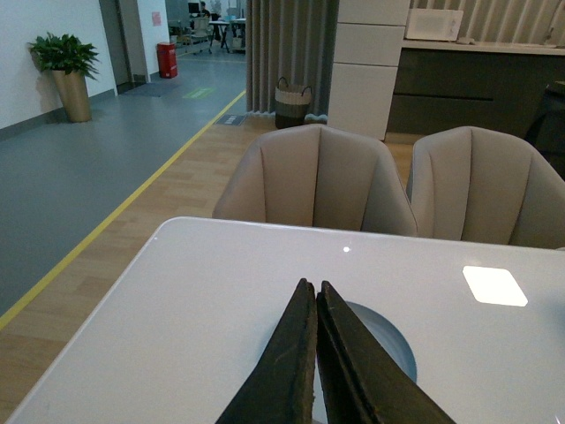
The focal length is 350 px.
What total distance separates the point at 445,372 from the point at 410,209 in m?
0.395

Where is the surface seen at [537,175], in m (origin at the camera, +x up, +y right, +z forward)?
(0.104, 0.635, 0.869)

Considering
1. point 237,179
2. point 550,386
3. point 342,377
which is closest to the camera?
point 342,377

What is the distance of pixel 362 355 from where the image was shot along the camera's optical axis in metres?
0.069

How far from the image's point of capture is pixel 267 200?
0.876 meters

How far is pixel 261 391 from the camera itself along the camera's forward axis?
61 millimetres

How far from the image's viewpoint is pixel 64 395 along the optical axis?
0.440 metres

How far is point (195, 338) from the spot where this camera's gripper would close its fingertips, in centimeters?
46.9

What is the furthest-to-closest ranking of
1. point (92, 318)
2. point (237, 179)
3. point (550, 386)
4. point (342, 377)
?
point (237, 179), point (92, 318), point (550, 386), point (342, 377)

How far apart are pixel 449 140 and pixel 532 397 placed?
60.7 centimetres

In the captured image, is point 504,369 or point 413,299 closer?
point 504,369

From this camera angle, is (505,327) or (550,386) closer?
(550,386)

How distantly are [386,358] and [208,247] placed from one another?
0.677 meters

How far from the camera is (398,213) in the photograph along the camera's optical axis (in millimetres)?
789

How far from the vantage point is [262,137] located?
0.861m

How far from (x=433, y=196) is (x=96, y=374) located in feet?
2.586

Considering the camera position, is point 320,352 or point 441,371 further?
point 441,371

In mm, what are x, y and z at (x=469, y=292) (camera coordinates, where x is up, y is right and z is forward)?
(-135, 333, 622)

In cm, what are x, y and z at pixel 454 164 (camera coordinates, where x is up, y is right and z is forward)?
(13.1, 43.0, 87.6)

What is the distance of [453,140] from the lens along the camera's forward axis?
2.878 ft

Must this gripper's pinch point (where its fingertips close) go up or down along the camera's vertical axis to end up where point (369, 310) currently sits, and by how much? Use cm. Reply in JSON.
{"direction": "down", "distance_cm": 12.5}

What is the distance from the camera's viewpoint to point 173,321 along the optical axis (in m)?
0.548

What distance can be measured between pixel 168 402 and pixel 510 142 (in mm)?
948

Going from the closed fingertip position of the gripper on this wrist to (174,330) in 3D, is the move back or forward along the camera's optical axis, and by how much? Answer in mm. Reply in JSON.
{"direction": "forward", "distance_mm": 431}

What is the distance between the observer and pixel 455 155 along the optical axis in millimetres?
873

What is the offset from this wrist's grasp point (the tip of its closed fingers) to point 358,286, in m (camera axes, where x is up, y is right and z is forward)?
(-0.103, 0.128, 0.528)

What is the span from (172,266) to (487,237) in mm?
806
